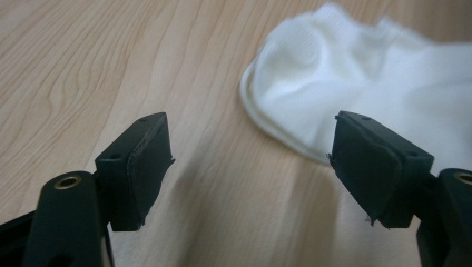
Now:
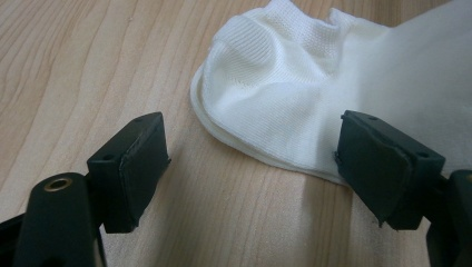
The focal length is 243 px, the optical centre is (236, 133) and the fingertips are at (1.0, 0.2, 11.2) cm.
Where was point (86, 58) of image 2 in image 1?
[156, 55]
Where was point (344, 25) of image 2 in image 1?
[390, 34]
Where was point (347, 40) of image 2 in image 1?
[390, 49]
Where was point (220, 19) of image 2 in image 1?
[276, 23]
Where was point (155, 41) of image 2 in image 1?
[215, 43]
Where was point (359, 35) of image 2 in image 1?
[402, 46]
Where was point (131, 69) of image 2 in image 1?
[195, 67]
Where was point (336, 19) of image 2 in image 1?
[383, 28]
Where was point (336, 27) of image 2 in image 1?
[381, 35]
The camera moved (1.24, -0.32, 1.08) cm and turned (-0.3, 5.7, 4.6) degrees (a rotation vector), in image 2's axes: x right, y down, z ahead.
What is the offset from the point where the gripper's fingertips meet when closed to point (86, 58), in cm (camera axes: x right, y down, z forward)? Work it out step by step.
Same point in image 1: (156, 55)
Lens distortion: small
With the camera's turn undone = (156, 55) rotated by (0.3, -5.7, -4.6) degrees = (122, 58)
Shift in x = 122 - 86 = 36 px
Pixels from centre = 122 - 236 = -114 px
Depth = (focal length * move right - pixels from centre * move ahead) / shift = (243 * 1.24 - (-114) * 1.08) / 36 = (301.32 - (-123.12)) / 36 = 424.44 / 36 = 11.8 cm
Right of the camera = (x - centre x) * depth / focal length = (86 - 236) * 11.8 / 243 = -7.3 cm
Down from the camera = (y - centre y) * depth / focal length = (58 - 133) * 11.8 / 243 = -3.6 cm
Offset = (right, down, depth) - fingertips = (-7.3, -3.6, 11.8) - (1.0, 0.2, 11.2) = (-8.3, -3.8, 0.6) cm
Between the fingers? no
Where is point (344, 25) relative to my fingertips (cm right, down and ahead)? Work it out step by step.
Same point in image 1: (390, 34)
Lens distortion: small
With the camera's turn undone = (390, 34) rotated by (0.3, -5.7, -4.6) degrees = (350, 27)
Shift in x = 350 - 344 = 6 px, too small to triangulate
Estimated depth: about 11.1 cm
Right of the camera = (x - centre x) * depth / focal length = (344 - 236) * 11.1 / 243 = 4.9 cm
Down from the camera = (y - centre y) * depth / focal length = (25 - 133) * 11.1 / 243 = -4.9 cm
Offset = (right, down, depth) - fingertips = (4.9, -4.9, 11.1) - (1.0, 0.2, 11.2) = (3.9, -5.1, -0.1) cm
Between the fingers? no
